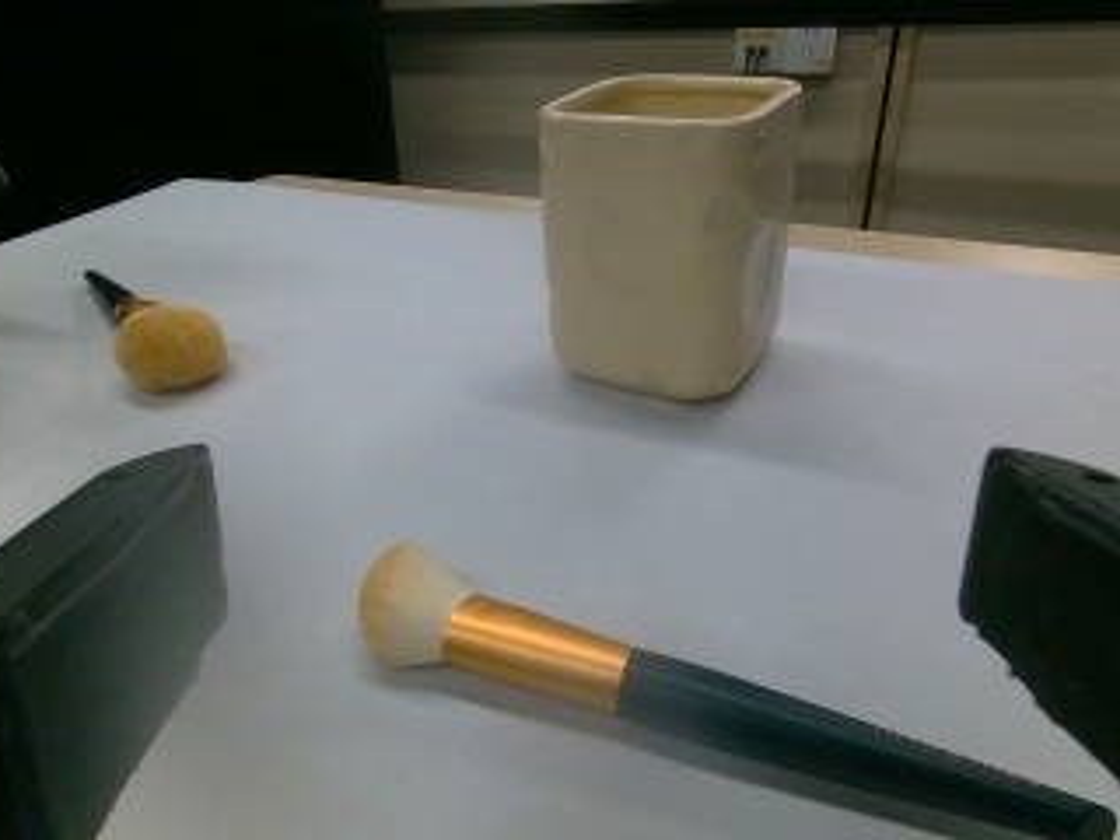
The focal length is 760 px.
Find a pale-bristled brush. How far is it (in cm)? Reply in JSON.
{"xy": [432, 621], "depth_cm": 19.5}
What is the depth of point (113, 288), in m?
0.427
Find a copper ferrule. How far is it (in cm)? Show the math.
Location: (509, 642)
Edges: (448, 623), (621, 681)
Span in pixels = √((621 − 448)² + (681 − 623)²) = 182 px
True span ≈ 4.6 cm
Depth = focal length × true span / span in pixels = 760 × 4.6 / 182 = 19.2 cm
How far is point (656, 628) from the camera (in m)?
0.209
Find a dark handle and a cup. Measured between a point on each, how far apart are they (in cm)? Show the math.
Dark handle: at (687, 701), depth ≈ 17.4 cm
Cup: at (666, 148), depth ≈ 24.8 cm
Offset across the image ≈ 15.3 cm
Depth offset = 24.8 − 17.4 = 7.4 cm
Distance = √(offset across the image² + depth offset²) = √(15.3² + 7.4²) = 17.0 cm
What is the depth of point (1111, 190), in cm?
123.7
